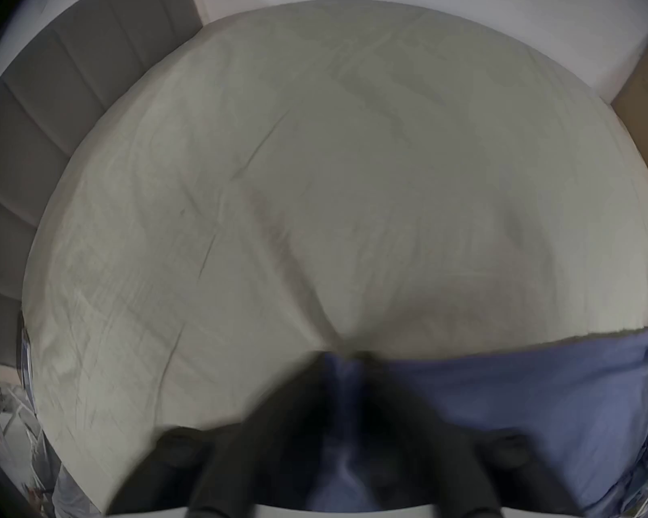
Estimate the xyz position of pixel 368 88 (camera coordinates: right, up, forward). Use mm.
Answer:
(38, 157, 169)

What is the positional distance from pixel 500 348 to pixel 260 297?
0.137 meters

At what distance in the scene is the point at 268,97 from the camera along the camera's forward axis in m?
0.176

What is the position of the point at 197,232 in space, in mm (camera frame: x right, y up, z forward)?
(-84, 17, 137)

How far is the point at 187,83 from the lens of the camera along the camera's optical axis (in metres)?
0.222

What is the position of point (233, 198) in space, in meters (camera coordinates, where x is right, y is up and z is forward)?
(-0.061, 0.039, 0.142)

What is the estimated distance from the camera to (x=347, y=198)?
0.436 ft

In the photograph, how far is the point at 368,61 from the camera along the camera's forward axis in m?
0.188

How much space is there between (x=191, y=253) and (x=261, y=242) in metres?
0.050

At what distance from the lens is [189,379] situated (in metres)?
0.110

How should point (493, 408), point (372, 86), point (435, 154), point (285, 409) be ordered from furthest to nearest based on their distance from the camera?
point (372, 86)
point (435, 154)
point (493, 408)
point (285, 409)

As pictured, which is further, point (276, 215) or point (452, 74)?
point (452, 74)

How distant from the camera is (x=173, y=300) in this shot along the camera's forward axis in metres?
0.125

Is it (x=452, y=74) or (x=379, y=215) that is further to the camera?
(x=452, y=74)

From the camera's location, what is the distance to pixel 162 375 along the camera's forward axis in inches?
4.39

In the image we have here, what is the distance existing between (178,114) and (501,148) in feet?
1.067

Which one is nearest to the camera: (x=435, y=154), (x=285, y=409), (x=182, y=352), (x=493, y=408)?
(x=285, y=409)

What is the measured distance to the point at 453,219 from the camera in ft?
0.401

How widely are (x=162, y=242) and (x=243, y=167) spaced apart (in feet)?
0.262

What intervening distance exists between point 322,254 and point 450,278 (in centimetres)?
7.2

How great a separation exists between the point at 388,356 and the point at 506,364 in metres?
0.072

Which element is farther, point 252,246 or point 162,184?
point 162,184

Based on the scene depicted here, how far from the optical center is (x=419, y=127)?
5.82 inches
